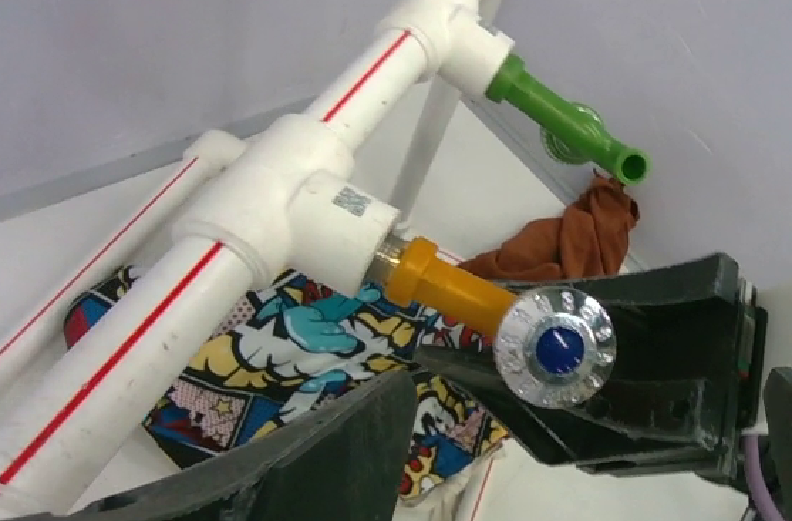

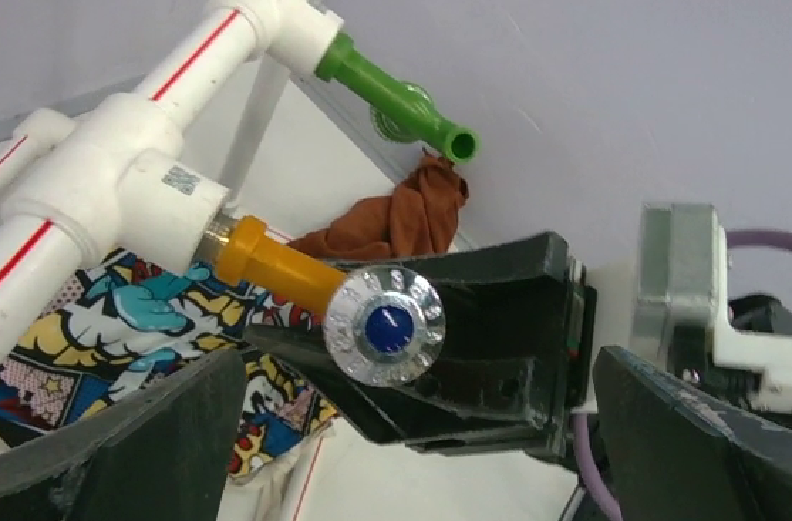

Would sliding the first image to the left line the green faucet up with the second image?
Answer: yes
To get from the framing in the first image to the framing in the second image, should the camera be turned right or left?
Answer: right
